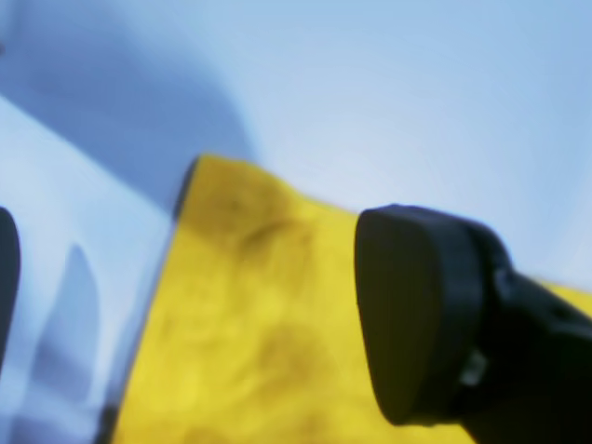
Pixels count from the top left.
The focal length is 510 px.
Find the depth of the surface at [252, 235]. Tell me briefly.
15.6 centimeters from the camera.
Which of the surface at [407, 268] and the surface at [356, 201] is the camera farther from? Answer in a sentence.
That would be the surface at [356, 201].
The surface at [525, 426] or the surface at [261, 232]: which one is farther away from the camera? Answer in a sentence.
The surface at [261, 232] is the more distant one.
Which is further off, the surface at [159, 19] or the surface at [454, 341]? Tell me briefly.
The surface at [159, 19], I'd say.
How far is the surface at [407, 268] to the surface at [356, 201]? Tell me briefly.
Approximately 8.2 centimeters.
